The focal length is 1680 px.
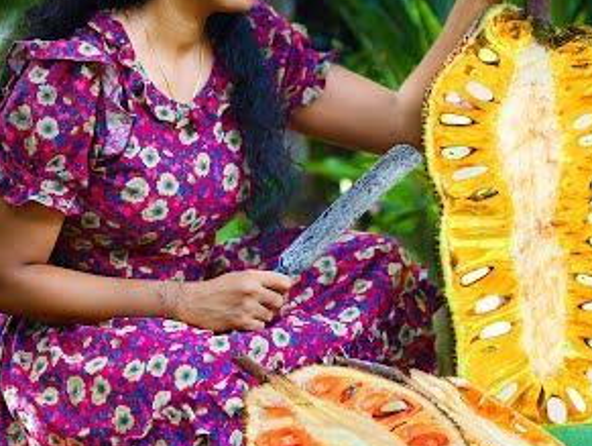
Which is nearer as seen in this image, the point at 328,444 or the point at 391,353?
the point at 328,444

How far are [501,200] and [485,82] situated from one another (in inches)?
9.3

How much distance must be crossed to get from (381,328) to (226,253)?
36 cm

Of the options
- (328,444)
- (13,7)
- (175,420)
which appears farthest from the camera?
(13,7)

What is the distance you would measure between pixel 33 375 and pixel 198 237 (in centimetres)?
42

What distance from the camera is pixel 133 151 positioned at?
10.2 feet

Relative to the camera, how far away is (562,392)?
10.4ft

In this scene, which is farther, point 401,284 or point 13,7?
point 13,7

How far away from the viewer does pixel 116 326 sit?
3062mm

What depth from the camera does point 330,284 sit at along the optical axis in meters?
3.32

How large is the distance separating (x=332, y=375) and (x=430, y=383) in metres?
0.18

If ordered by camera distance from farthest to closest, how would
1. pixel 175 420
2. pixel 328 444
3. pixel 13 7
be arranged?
pixel 13 7 > pixel 175 420 > pixel 328 444

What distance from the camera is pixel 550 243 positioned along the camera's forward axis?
3.25 m

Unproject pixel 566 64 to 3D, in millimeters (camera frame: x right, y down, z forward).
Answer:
(535, -314, 3313)

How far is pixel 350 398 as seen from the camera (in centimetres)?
260

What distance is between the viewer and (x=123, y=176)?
3.13 meters

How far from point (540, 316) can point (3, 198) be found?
1.04 m

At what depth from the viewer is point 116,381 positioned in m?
3.00

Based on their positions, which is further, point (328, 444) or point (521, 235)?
point (521, 235)

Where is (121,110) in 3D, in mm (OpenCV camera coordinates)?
(-326, -209, 3124)

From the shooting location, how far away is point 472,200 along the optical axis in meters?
3.27

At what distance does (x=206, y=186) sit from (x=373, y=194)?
35 cm

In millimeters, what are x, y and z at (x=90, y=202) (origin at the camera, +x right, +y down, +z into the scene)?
(-384, -38, 3138)
